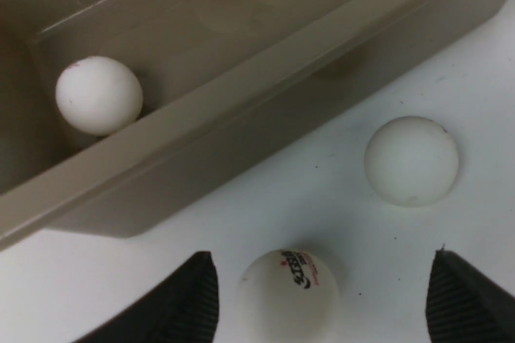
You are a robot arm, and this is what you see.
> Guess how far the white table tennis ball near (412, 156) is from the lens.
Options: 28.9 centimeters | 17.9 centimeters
17.9 centimeters
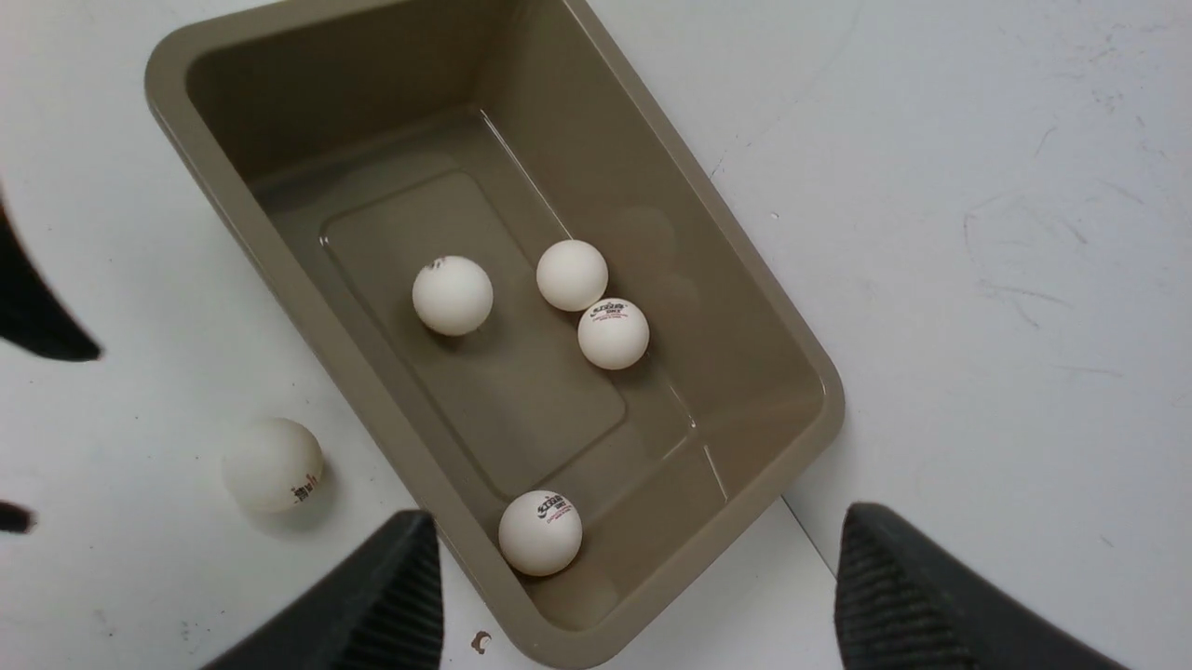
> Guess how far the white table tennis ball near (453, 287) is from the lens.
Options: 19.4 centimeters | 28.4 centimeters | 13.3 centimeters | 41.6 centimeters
41.6 centimeters
